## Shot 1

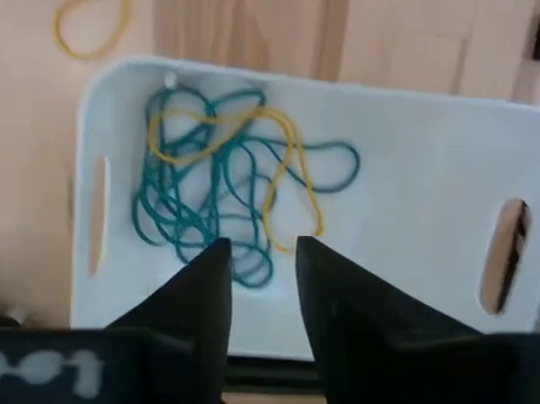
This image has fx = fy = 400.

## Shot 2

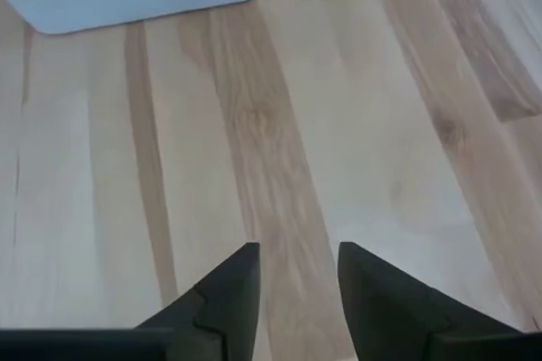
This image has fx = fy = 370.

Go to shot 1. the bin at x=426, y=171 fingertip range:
169 millimetres
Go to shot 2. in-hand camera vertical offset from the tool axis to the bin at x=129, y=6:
89 millimetres up
